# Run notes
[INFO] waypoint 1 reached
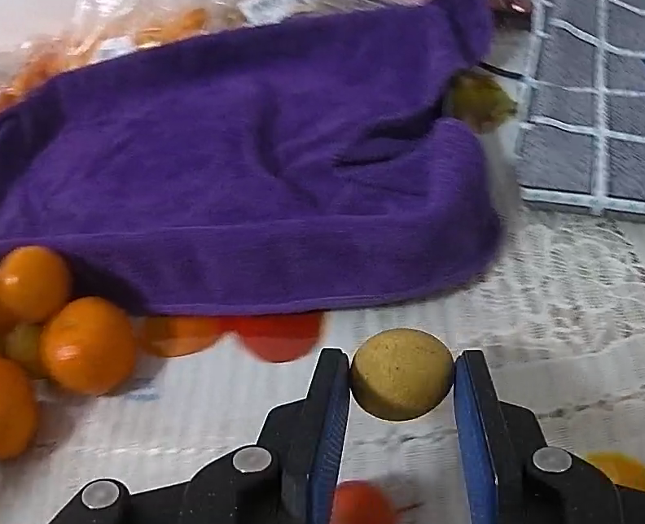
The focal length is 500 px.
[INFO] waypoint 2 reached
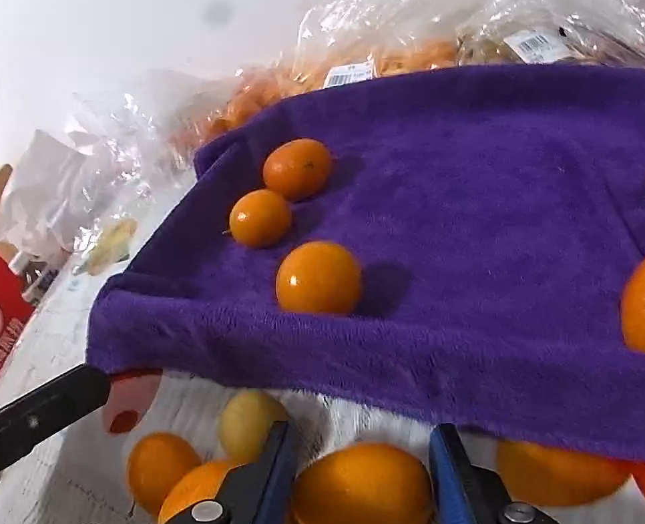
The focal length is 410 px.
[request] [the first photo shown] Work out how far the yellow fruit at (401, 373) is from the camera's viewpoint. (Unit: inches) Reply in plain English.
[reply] The picture puts the yellow fruit at (401, 373) at a depth of 4 in.
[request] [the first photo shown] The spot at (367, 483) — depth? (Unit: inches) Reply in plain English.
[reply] The spot at (367, 483) lies at roughly 6 in from the camera.
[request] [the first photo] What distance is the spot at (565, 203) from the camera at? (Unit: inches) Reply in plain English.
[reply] In camera coordinates, the spot at (565, 203) has a depth of 7 in.
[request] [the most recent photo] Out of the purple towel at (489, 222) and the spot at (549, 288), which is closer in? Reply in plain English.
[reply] Checking the purple towel at (489, 222) against the spot at (549, 288), the one with less depth is the spot at (549, 288).
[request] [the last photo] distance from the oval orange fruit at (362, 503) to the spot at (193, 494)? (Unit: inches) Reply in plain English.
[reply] Straight-line distance, the oval orange fruit at (362, 503) to the spot at (193, 494): 2 in.
